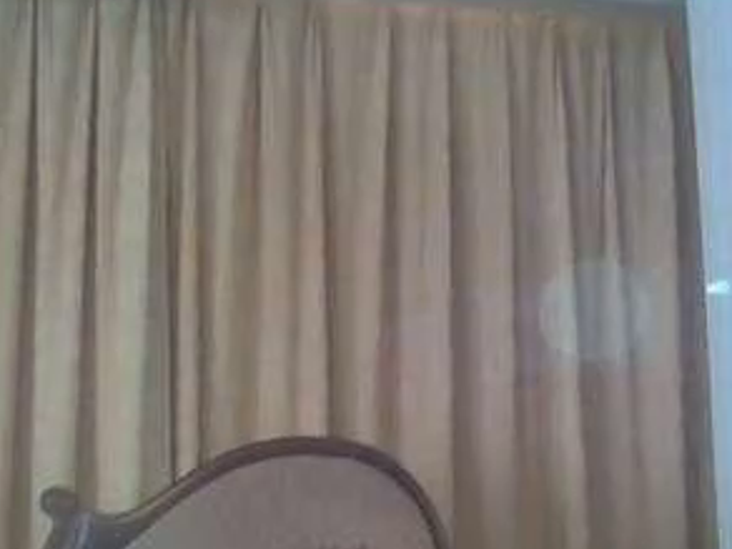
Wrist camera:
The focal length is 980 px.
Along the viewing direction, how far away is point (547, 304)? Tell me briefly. Point (547, 304) appears at a camera distance of 280.1 centimeters.
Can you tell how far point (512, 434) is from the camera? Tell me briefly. The depth of point (512, 434) is 270.2 centimeters.
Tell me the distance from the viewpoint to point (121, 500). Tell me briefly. The depth of point (121, 500) is 237.4 centimeters.
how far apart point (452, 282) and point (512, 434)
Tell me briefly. The estimated distance from point (512, 434) to point (452, 282) is 45.5 centimeters.
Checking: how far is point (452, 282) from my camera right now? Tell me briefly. Along the camera's viewing axis, point (452, 282) is 275.5 centimeters out.
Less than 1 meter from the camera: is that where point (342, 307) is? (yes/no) no
